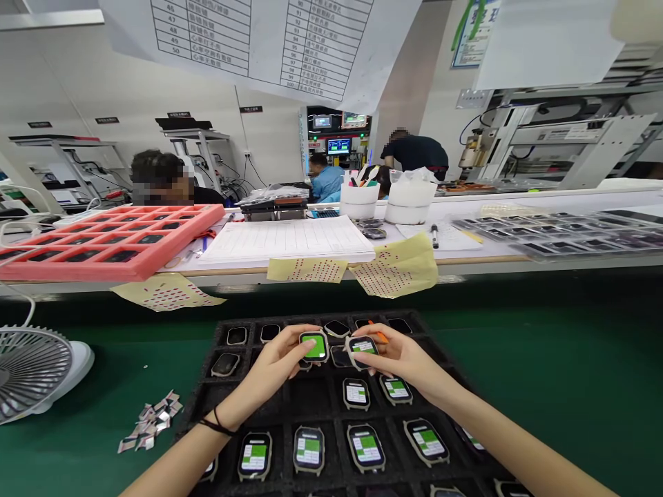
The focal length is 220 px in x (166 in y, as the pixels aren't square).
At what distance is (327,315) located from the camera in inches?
19.02

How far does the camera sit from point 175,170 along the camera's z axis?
870 millimetres

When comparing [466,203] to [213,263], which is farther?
[466,203]

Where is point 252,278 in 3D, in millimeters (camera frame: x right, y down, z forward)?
(-132, 66, 351)

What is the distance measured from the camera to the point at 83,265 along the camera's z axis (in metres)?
0.265

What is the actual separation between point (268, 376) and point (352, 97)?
1.274ft

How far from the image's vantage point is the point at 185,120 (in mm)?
1666

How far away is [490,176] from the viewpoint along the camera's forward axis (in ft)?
4.653

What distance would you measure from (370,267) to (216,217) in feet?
1.376

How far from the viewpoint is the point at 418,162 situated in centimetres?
189.3

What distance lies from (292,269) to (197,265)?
158mm

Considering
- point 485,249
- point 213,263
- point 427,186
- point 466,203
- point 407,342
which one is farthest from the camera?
point 466,203

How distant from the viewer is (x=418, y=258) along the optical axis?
0.349 meters

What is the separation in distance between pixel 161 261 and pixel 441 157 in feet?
7.339

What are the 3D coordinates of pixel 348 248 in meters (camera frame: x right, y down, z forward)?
(0.027, 0.001, 0.397)

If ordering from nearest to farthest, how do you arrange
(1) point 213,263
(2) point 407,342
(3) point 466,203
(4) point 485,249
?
1. (2) point 407,342
2. (1) point 213,263
3. (4) point 485,249
4. (3) point 466,203

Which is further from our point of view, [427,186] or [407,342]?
[427,186]

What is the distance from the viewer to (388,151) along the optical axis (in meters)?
2.077

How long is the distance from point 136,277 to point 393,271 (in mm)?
395

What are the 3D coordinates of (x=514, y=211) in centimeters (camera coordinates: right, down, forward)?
(42.9, -11.8, 60.3)

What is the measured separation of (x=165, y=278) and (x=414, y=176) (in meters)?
0.522

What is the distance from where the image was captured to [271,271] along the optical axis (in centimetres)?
33.4

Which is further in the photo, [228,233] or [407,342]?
[228,233]
